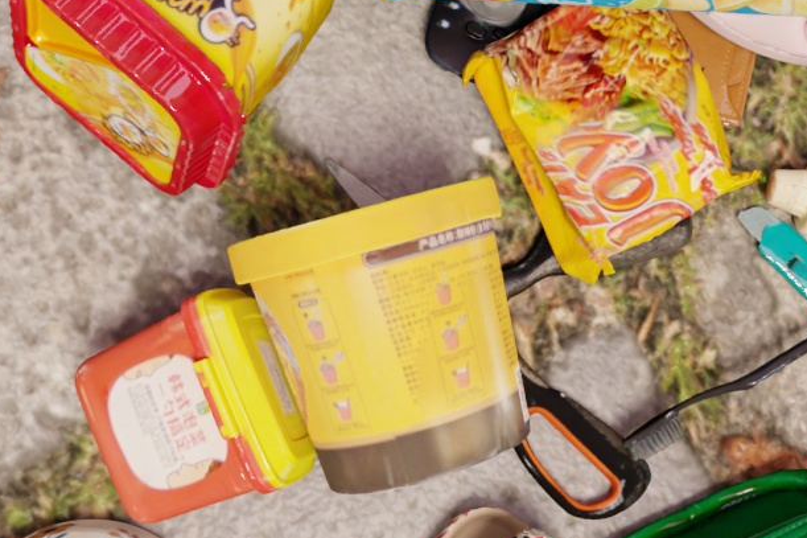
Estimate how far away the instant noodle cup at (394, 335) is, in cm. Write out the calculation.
Edges: (360, 207), (434, 476)
True size ≈ 12.2 cm
Size in the image = √((434 − 360)² + (476 − 207)²) = 279 px
Focal length ≈ 1210 px
Depth = focal length × true size / size in the image = 1210 × 12.2 / 279 = 52.9 cm
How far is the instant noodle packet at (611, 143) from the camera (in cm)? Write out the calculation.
Edges: (548, 11), (668, 231)
True size ≈ 12.2 cm
Size in the image = √((668 − 548)² + (231 − 11)²) = 251 px
Depth = focal length × true size / size in the image = 1210 × 12.2 / 251 = 58.8 cm
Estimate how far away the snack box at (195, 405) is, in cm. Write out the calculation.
Edges: (190, 298), (268, 493)
True size ≈ 9.2 cm
Size in the image = √((268 − 190)² + (493 − 298)²) = 210 px
Depth = focal length × true size / size in the image = 1210 × 9.2 / 210 = 53.0 cm
